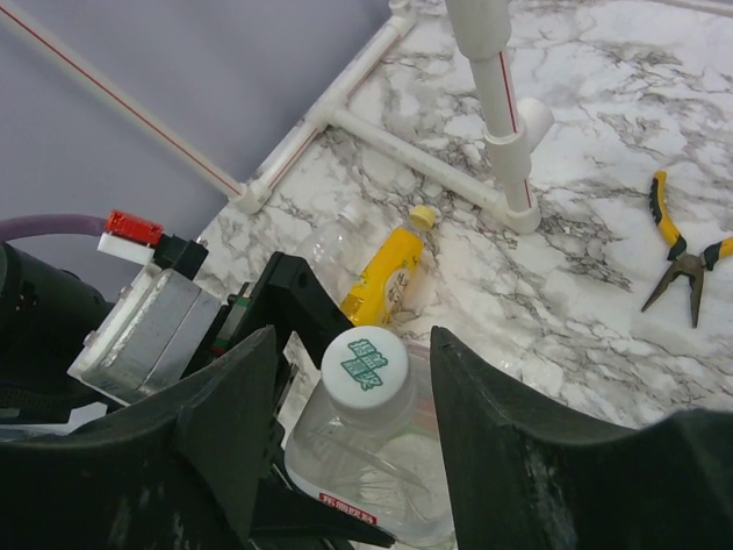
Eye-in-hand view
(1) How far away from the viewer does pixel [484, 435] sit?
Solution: 76 millimetres from the camera.
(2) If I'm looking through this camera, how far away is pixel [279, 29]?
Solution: Maybe 690 millimetres.
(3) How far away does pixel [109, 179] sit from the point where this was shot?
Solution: Its depth is about 644 millimetres.
